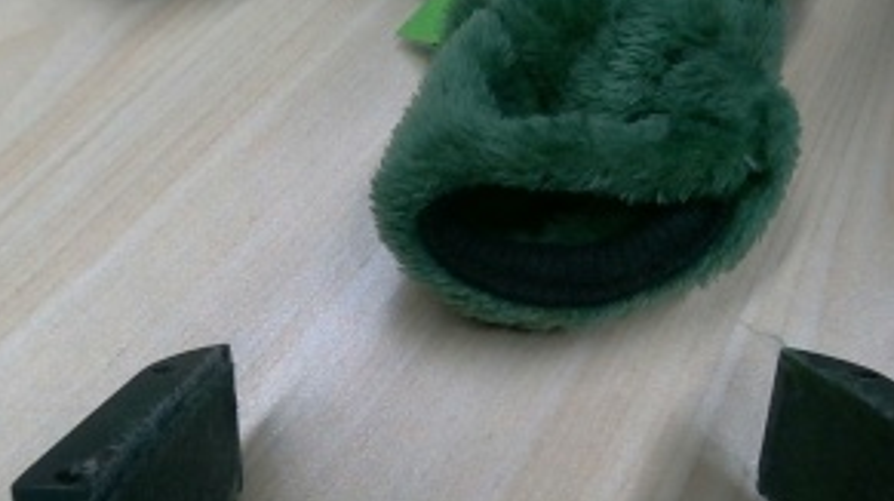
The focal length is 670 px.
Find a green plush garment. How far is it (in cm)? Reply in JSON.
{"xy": [588, 158], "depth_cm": 9.6}
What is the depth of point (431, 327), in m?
0.12
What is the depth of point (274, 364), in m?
0.11
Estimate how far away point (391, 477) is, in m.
0.10
